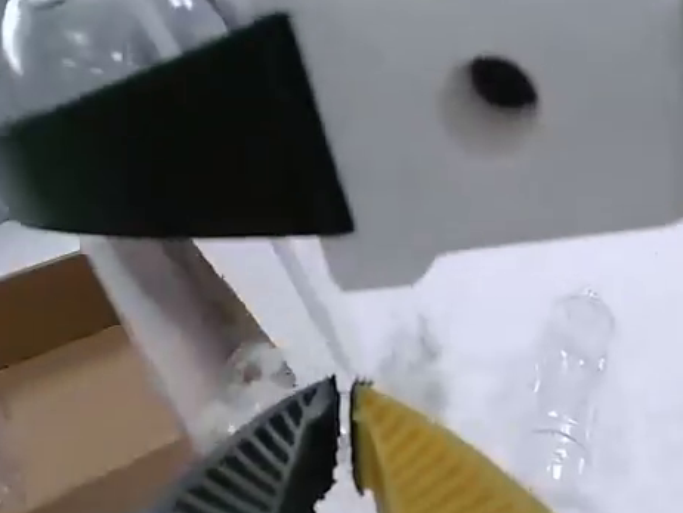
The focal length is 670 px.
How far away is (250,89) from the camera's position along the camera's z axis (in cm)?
7.0

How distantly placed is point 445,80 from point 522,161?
12 millimetres

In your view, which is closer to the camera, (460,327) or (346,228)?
(346,228)

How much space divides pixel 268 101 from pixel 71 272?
34.8 cm

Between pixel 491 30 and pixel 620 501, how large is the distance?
0.250 meters

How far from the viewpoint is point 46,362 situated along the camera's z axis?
1.305 ft

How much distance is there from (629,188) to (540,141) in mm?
11

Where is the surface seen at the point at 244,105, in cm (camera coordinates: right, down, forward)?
(-1.0, -1.6, 7.1)

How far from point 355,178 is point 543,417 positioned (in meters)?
0.256

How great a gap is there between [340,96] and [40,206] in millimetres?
40

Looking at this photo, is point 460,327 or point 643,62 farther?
point 460,327

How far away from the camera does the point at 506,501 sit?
91 mm

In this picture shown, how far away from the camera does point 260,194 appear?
7.5 centimetres

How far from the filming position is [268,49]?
0.068 metres

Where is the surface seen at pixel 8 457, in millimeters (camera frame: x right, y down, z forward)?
(-165, 100, 345)

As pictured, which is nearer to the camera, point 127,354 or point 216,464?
point 216,464

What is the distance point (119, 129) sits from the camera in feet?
0.246

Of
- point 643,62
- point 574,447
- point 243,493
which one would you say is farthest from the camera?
point 574,447

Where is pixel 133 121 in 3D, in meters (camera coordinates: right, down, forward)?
(-0.022, -0.015, 0.074)

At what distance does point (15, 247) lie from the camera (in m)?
0.516

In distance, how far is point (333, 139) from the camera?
7.3cm

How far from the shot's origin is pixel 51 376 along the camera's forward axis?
39.0cm

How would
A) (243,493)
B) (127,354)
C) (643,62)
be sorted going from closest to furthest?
1. (643,62)
2. (243,493)
3. (127,354)
